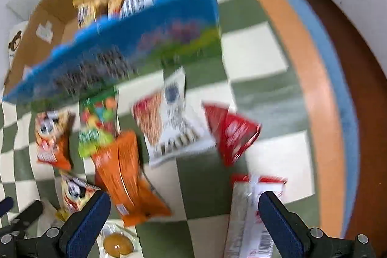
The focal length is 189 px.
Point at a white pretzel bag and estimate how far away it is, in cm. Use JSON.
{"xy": [173, 118], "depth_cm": 20.2}
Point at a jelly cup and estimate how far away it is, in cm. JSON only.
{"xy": [118, 244], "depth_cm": 22.6}
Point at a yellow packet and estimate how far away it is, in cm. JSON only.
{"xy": [90, 4], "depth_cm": 25.4}
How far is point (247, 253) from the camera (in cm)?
18.2
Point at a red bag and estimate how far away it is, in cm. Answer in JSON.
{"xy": [234, 130], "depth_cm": 18.8}
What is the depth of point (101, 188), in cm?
25.0
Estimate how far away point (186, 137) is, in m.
0.202
